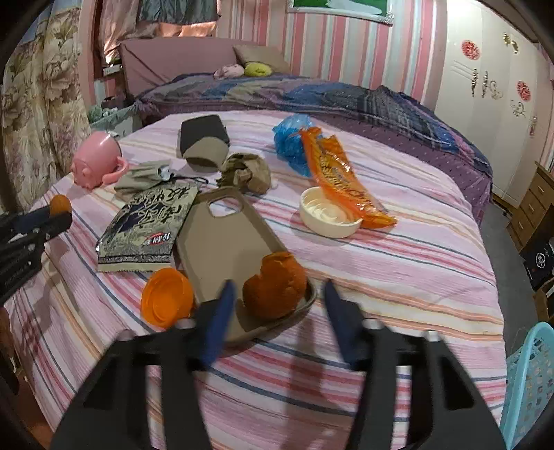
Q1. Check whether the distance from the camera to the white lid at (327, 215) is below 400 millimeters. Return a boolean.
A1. true

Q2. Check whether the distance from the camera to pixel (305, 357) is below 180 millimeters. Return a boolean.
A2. true

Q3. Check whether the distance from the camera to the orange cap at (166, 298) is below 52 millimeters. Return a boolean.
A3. false

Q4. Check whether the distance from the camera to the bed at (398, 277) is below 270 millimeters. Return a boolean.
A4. true

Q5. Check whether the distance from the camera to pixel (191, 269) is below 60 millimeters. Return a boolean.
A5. false

